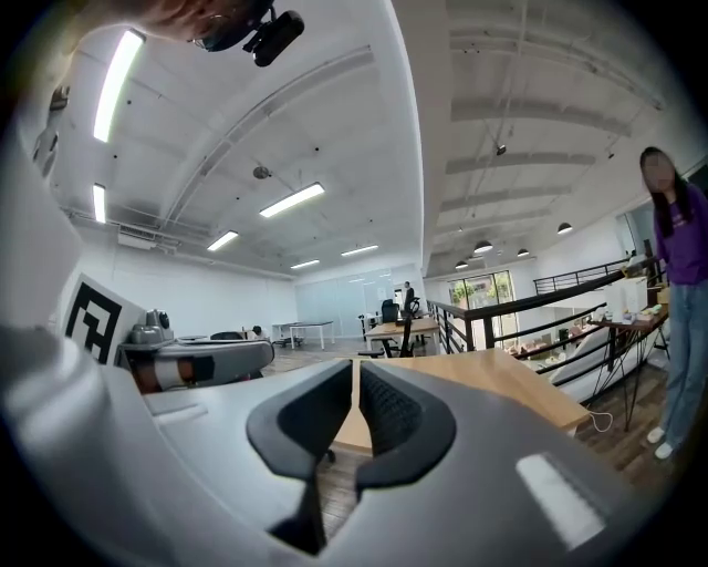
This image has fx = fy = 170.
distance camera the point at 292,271 6.37m from the camera.
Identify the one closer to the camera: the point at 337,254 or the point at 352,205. It's the point at 352,205.
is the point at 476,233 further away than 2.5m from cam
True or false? true
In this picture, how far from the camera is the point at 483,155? That's 2.44m.
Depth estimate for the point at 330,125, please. 1.88m from the camera.
